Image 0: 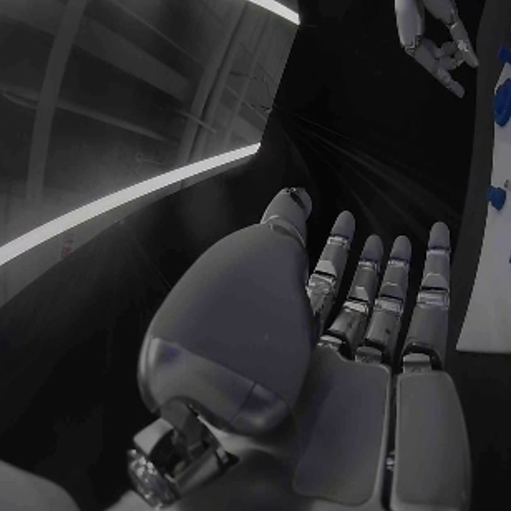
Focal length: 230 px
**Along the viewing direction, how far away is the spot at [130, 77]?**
Roughly 1.54 metres

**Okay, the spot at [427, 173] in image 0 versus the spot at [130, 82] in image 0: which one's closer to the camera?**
The spot at [427, 173] in image 0

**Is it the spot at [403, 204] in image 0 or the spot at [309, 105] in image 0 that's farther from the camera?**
The spot at [309, 105] in image 0

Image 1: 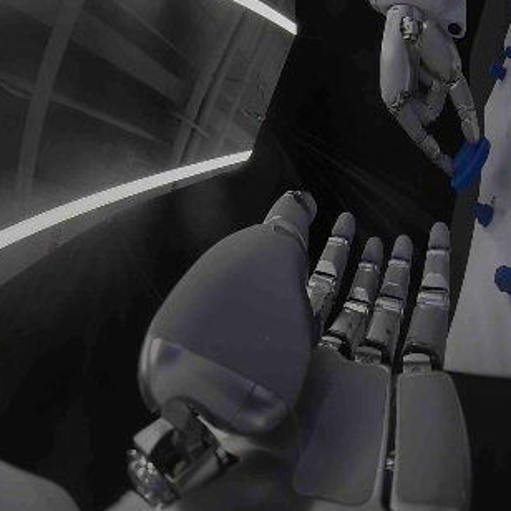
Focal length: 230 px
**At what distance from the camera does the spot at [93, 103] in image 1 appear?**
Roughly 1.44 metres

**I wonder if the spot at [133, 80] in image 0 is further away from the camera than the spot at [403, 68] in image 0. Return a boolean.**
True

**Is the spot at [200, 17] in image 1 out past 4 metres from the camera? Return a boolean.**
False

